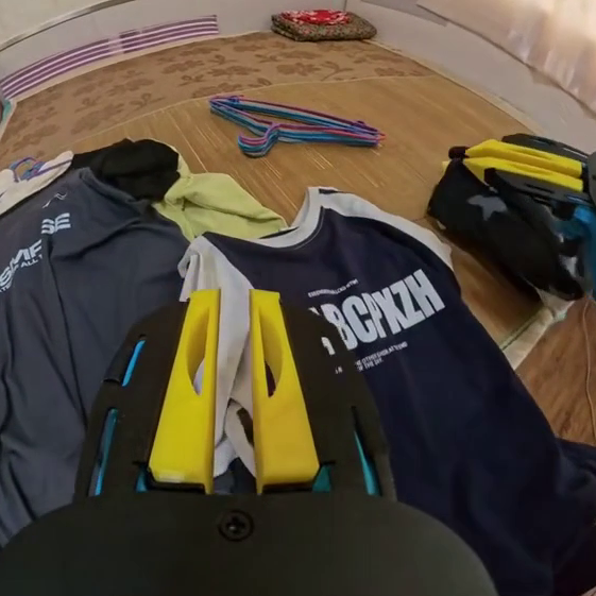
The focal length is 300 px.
Going by depth from the camera, is point (137, 124) the nearer one relative to point (200, 477)? Return a boolean.

false

Going by depth from the camera, is point (72, 445) the nearer one relative to point (402, 114)? Return a boolean.

true

Going by depth from the camera, is point (309, 51) the nearer one relative to point (33, 470)? Return a boolean.

false

how far is it point (137, 124) to point (72, 445)
A rough figure will do.

approx. 35 inches

how far away is point (113, 293) from the camera in this shot
A rough figure will do.

approx. 13 inches

Using depth, how far is point (33, 470) from point (309, 51)? A rough figure will do.

approx. 73 inches

